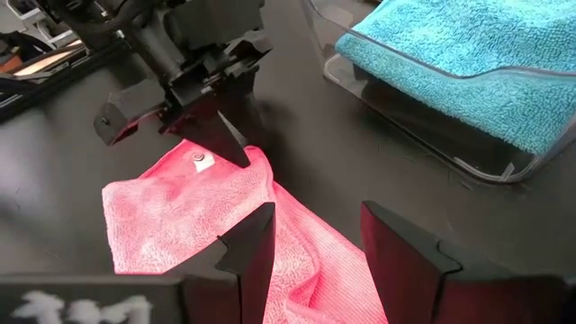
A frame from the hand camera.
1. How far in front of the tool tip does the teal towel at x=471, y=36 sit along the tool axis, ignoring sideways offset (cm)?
17.2 centimeters
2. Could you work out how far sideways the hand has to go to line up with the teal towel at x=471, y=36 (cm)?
right by 14.4 centimeters
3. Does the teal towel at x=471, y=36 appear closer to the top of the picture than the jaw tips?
yes
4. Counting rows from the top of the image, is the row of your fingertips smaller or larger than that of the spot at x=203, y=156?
larger
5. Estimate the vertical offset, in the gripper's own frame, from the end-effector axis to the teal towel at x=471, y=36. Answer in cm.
up by 7.1 centimeters
